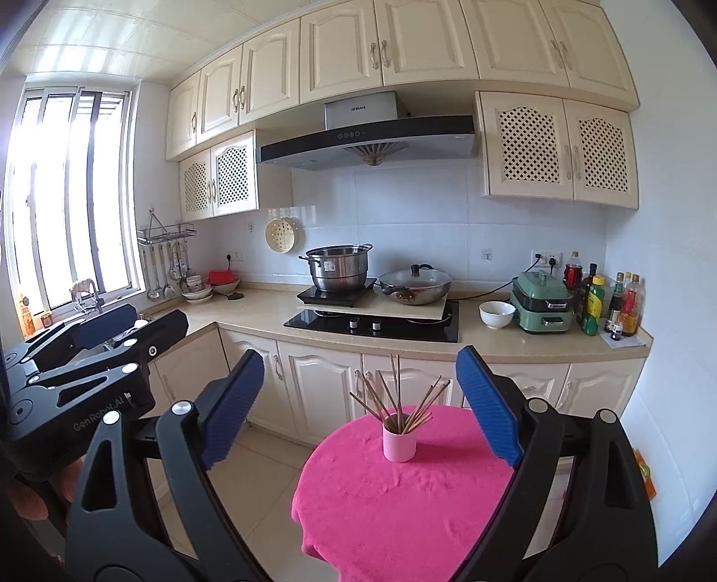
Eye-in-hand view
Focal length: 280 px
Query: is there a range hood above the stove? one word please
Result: yes
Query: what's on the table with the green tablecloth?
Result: the tablecloth is actually bright pink, and it has a cup of thin sticks on it.
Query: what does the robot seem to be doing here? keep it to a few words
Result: handling sticks in a cup
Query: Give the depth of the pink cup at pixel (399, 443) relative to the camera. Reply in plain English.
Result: About 52.6 cm.
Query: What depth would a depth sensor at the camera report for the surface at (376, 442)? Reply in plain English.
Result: I'd estimate 61.6 cm.
